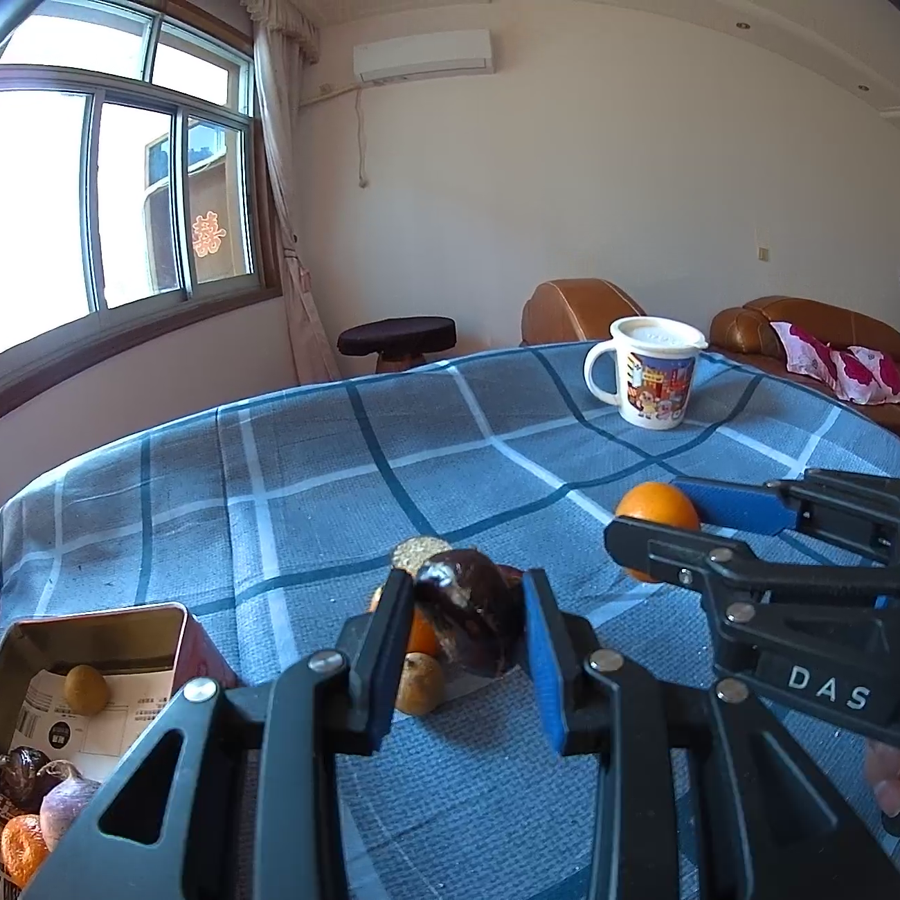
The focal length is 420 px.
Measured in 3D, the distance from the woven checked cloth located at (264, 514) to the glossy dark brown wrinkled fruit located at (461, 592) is 23 cm.
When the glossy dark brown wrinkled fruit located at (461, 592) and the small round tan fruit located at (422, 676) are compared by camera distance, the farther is the small round tan fruit.
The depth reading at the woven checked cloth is 28 cm.
